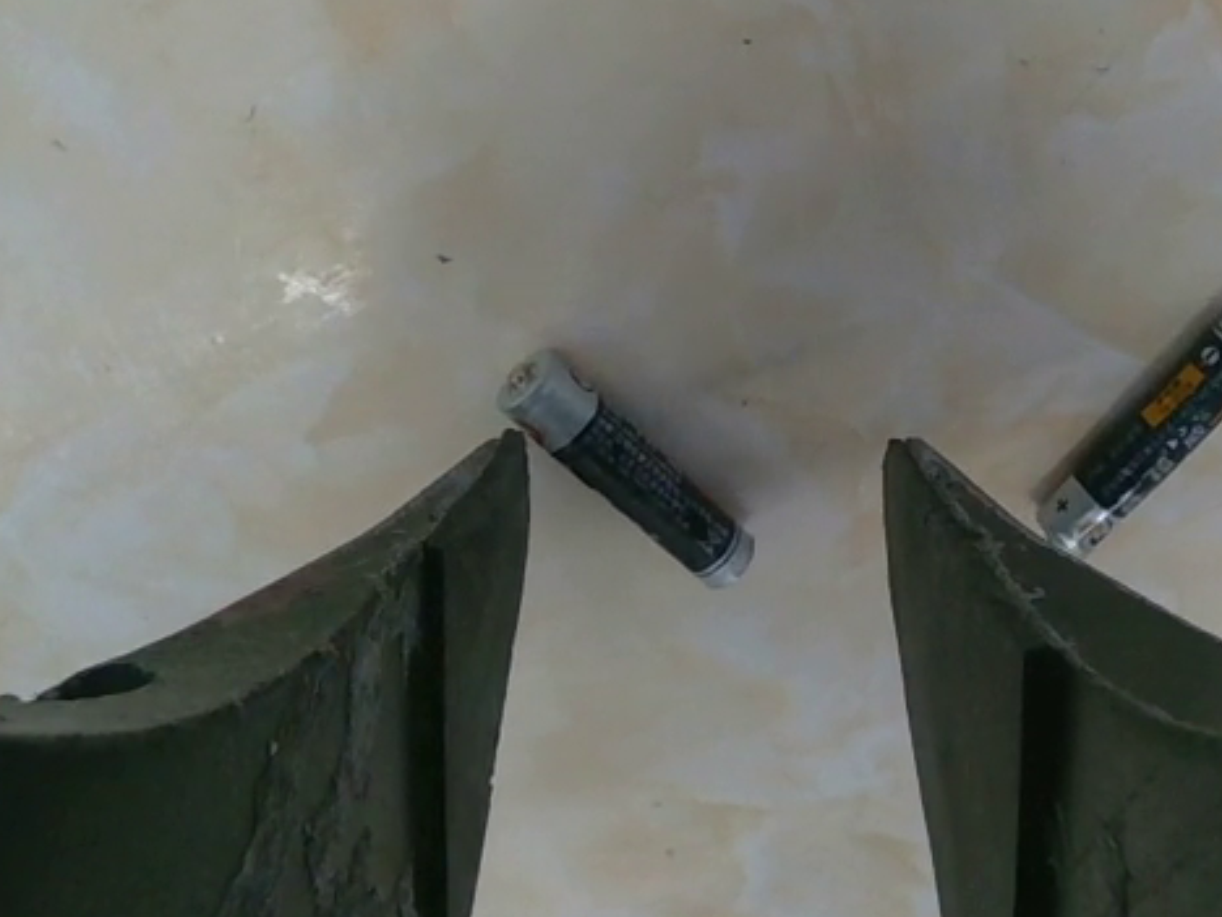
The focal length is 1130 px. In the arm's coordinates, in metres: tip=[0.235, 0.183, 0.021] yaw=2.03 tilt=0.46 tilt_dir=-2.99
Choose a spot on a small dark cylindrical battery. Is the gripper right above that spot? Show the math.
Small dark cylindrical battery: at (544, 401)
Where the gripper would land: (694, 426)
Offset right in the picture ≈ -0.020 m
Offset up in the picture ≈ 0.009 m
Picture right, in the arm's axes = (cos(yaw), sin(yaw)) = (cos(2.03), sin(2.03)) = (-0.443, 0.896)
Picture up, in the arm's axes = (-sin(yaw), cos(yaw)) = (-0.896, -0.443)
Move = offset right * picture right + offset up * picture up = -0.020 * (-0.443, 0.896) + 0.009 * (-0.896, -0.443) = (0.001, -0.022) m
New position = tip + move = (0.235, 0.183) + (0.001, -0.022) = (0.236, 0.161) m
Distance to move = sqrt(0.001^2 + (-0.022)^2) = 0.022 m
Lined up (within 0.02 m)? 0.022 >= 0.02, so no
